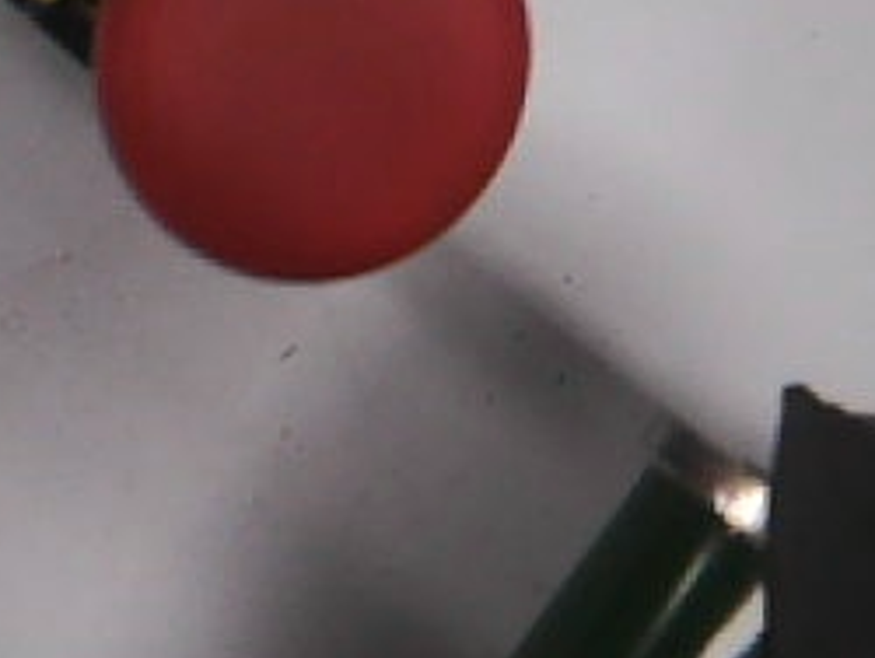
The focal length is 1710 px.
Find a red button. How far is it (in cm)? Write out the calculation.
Location: (316, 15)
Edges: (96, 57), (526, 57)
Size in the image = 526 - 96 = 430 px
Real size: about 3.7 cm
Distance = focal length * real size / size in the image = 1710 * 3.7 / 430 = 14.7 cm
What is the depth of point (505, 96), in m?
0.15
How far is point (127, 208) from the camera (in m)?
0.22
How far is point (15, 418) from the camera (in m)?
0.22
